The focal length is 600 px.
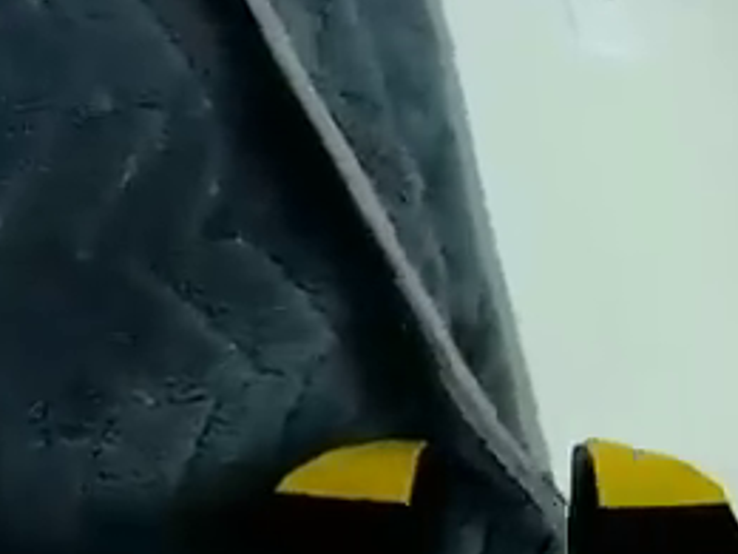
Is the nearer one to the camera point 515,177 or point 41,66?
point 41,66

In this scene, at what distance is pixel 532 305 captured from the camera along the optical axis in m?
0.166

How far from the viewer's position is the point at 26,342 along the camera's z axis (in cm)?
8.6

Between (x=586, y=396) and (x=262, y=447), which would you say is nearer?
(x=262, y=447)

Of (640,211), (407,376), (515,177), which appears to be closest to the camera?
(407,376)

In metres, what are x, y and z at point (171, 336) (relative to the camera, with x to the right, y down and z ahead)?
(-0.035, 0.011, 0.101)

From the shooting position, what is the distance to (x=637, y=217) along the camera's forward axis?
21.8cm

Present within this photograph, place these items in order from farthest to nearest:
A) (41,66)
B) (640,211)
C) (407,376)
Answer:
1. (640,211)
2. (407,376)
3. (41,66)

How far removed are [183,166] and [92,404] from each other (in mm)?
46

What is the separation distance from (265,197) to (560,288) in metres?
0.101

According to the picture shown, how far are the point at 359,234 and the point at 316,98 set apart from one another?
0.030 meters

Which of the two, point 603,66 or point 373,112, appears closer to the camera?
point 373,112

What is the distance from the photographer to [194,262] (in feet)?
0.347

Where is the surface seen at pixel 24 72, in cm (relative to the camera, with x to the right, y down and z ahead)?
(-6.2, -3.2, 8.9)

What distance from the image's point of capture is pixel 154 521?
8.8cm

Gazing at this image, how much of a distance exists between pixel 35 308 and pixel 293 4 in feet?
0.284

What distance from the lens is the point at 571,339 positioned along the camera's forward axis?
0.176m

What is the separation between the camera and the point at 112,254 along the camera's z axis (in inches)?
3.81

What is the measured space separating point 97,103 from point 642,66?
9.84 inches

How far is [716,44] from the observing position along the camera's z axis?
1.172ft

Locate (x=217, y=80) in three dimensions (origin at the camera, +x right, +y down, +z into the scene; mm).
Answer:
(-31, -38, 114)

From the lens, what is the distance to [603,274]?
0.195 metres
